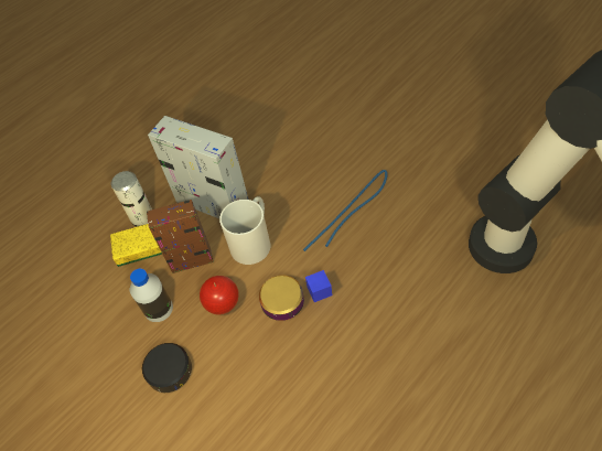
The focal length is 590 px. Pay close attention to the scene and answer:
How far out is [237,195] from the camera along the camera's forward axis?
4.024 ft

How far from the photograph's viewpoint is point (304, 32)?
64.60 inches

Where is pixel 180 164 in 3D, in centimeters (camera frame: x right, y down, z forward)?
(-24.3, -12.2, 118.2)

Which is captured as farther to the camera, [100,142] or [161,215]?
[100,142]

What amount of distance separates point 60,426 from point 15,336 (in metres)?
0.222

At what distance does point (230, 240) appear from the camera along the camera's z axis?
1.154 m

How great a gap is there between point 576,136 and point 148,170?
942 mm

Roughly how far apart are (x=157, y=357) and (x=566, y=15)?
136.2 centimetres

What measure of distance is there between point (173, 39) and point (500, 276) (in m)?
1.116

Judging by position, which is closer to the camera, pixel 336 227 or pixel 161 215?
pixel 161 215

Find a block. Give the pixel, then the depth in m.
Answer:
[319, 286], 1.124 m

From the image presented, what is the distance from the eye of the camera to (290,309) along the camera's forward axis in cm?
110.5

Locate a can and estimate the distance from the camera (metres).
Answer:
(131, 197), 1.209 metres

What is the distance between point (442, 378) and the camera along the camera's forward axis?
1037 mm

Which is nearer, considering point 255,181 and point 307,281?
point 307,281

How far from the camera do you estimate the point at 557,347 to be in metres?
1.051

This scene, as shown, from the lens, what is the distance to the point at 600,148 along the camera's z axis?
77.9cm

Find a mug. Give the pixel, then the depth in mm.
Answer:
[243,222], 1229 mm

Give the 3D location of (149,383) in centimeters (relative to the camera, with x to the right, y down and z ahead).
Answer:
(-26.9, 28.0, 104.8)

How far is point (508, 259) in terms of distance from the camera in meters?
1.124

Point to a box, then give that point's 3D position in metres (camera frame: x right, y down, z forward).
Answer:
(180, 236), at (-0.231, 0.021, 1.126)
